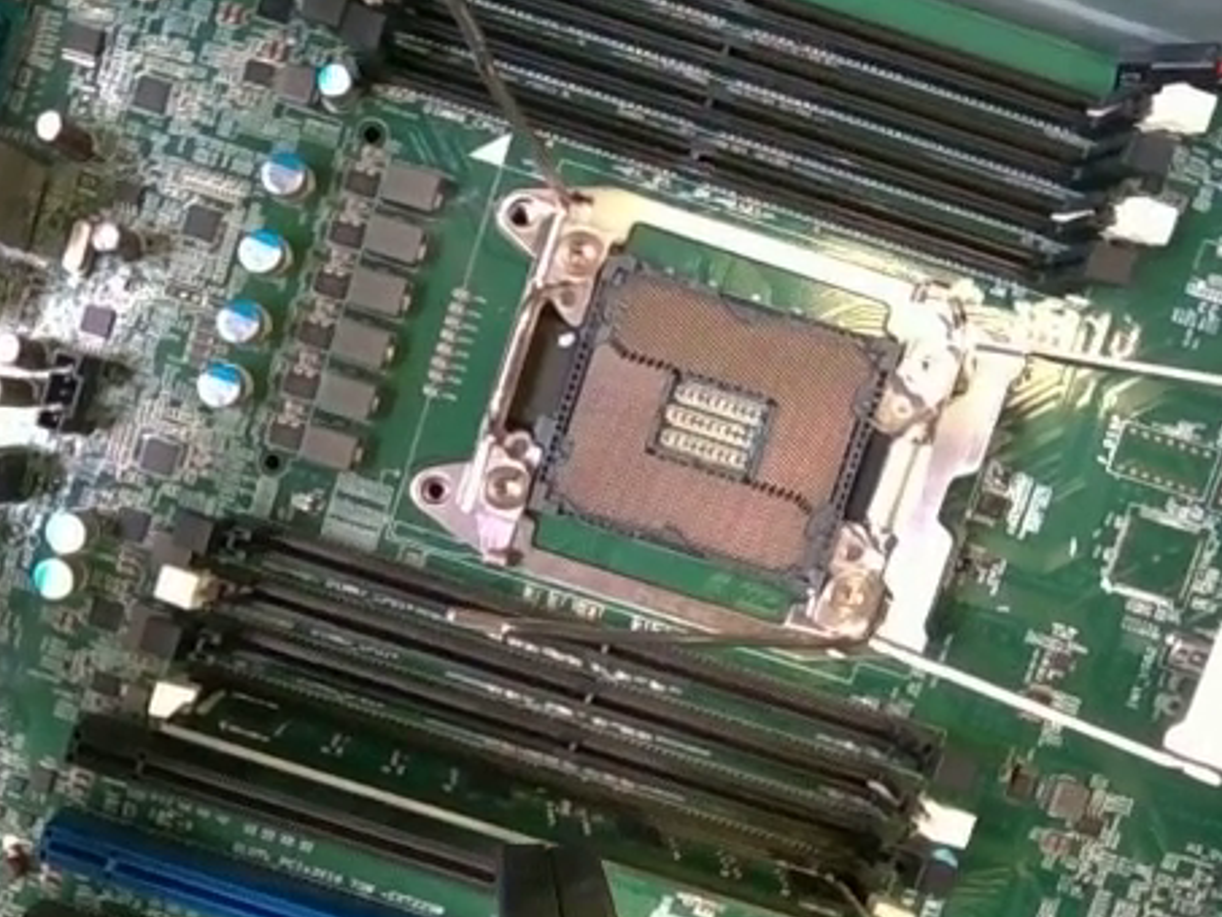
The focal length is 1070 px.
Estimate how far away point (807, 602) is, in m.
0.208
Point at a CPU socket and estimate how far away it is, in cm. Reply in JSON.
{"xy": [702, 419], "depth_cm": 20.7}
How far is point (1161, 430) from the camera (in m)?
0.206
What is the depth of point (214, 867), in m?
0.208
